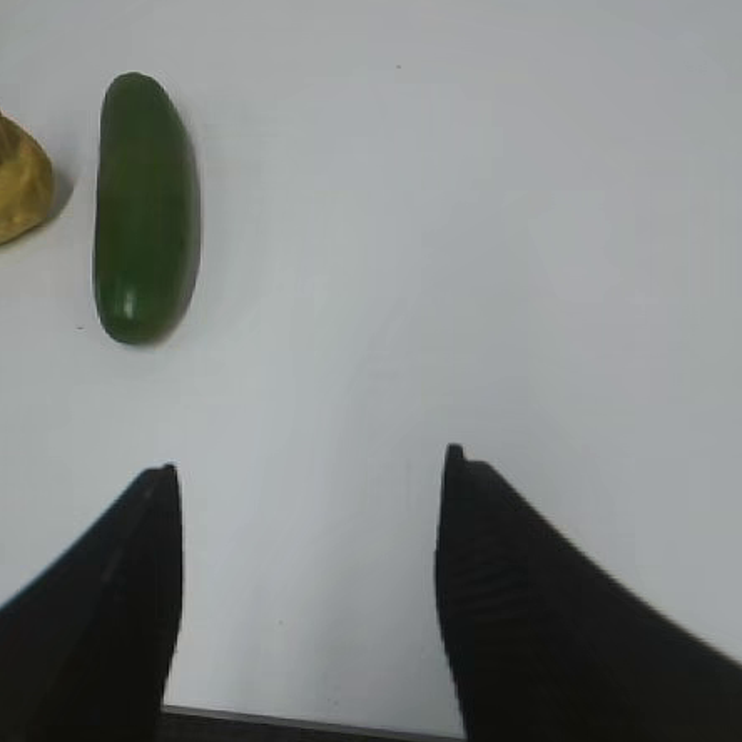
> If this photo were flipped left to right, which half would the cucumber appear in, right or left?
right
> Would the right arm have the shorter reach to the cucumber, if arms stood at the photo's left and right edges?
no
